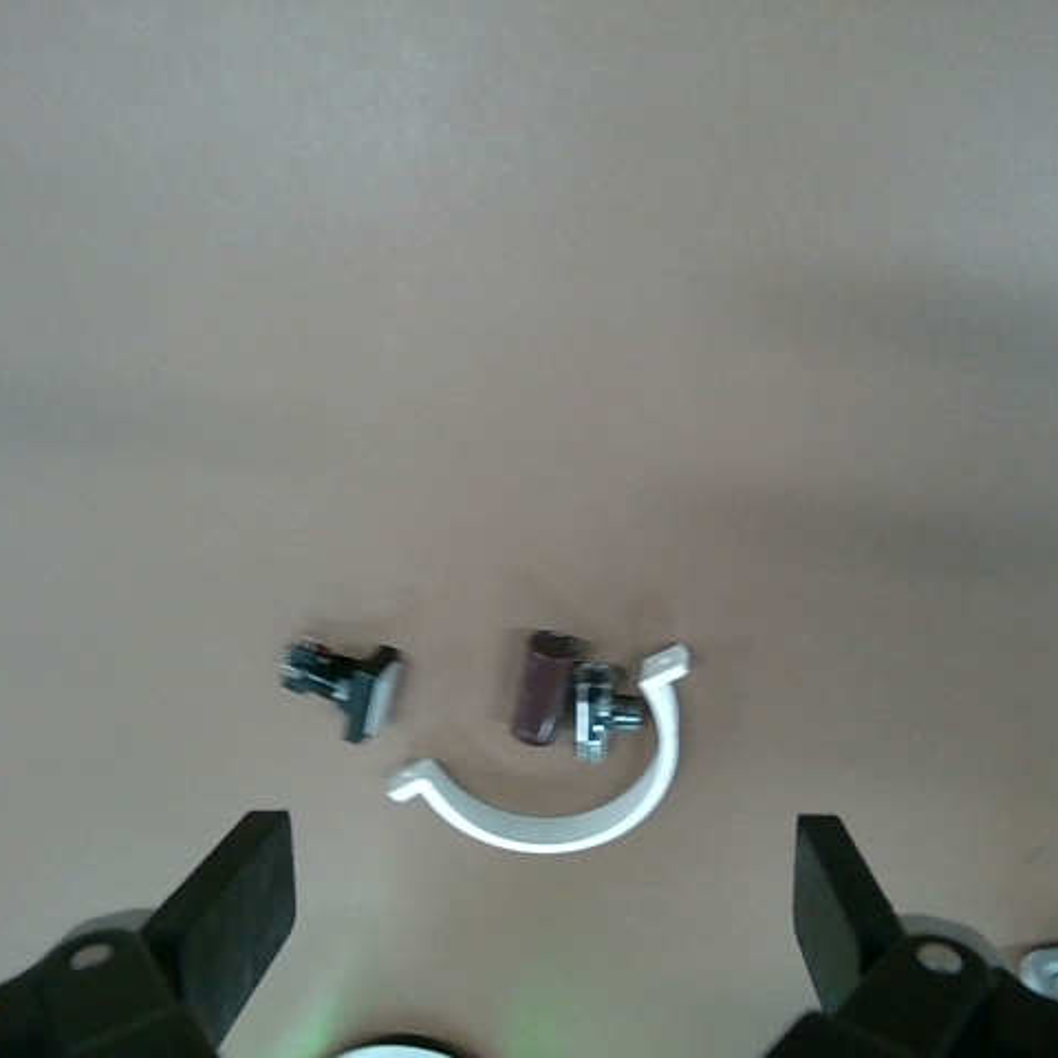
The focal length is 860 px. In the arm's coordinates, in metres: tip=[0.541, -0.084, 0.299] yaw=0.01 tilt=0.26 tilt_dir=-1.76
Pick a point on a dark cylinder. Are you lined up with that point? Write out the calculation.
Dark cylinder: pixel (554, 651)
Where the gripper would land: (606, 459)
Gap right in the picture ≈ -0.031 m
Gap up in the picture ≈ -0.107 m
Picture right, in the arm's axes = (cos(yaw), sin(yaw)) = (cos(0.01), sin(0.01)) = (1.000, 0.010)
Picture up, in the arm's axes = (-sin(yaw), cos(yaw)) = (-0.010, 1.000)
Move = gap right · picture right + gap up · picture up = -0.031 · (1.000, 0.010) + (-0.107) · (-0.010, 1.000) = (-0.030, -0.107) m
New position = tip + move = (0.541, -0.084) + (-0.030, -0.107) = (0.511, -0.191) m
Distance to move = √((-0.030)² + (-0.107)²) = 0.111 m
Lined up (within 0.02 m)? 0.111 ≥ 0.02, so no
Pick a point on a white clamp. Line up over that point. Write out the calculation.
White clamp: pixel (543, 836)
Where the gripper would land: (606, 459)
Gap right in the picture ≈ -0.043 m
Gap up in the picture ≈ -0.239 m
Picture right, in the arm's axes = (cos(yaw), sin(yaw)) = (cos(0.01), sin(0.01)) = (1.000, 0.010)
Picture up, in the arm's axes = (-sin(yaw), cos(yaw)) = (-0.010, 1.000)
Move = gap right · picture right + gap up · picture up = -0.043 · (1.000, 0.010) + (-0.239) · (-0.010, 1.000) = (-0.041, -0.239) m
New position = tip + move = (0.541, -0.084) + (-0.041, -0.239) = (0.500, -0.323) m
Distance to move = √((-0.041)² + (-0.239)²) = 0.242 m
Lined up to begin with (within 0.02 m)? 0.242 ≥ 0.02, so no
